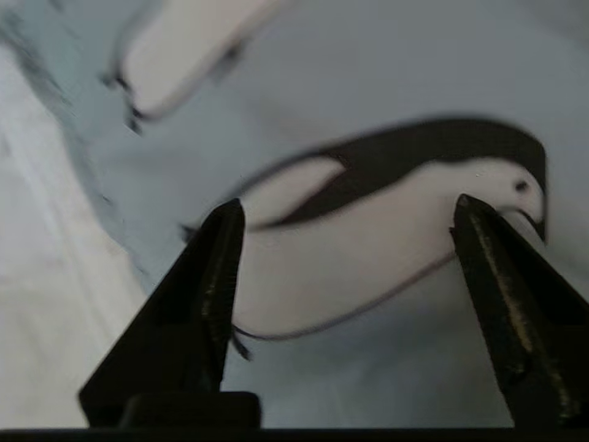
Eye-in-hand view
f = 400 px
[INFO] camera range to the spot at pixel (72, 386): 333 millimetres.
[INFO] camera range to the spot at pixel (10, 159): 445 millimetres.
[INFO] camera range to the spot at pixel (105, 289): 322 millimetres.
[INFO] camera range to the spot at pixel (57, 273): 382 millimetres.
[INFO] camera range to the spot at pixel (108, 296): 323 millimetres.
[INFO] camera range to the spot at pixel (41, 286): 377 millimetres.
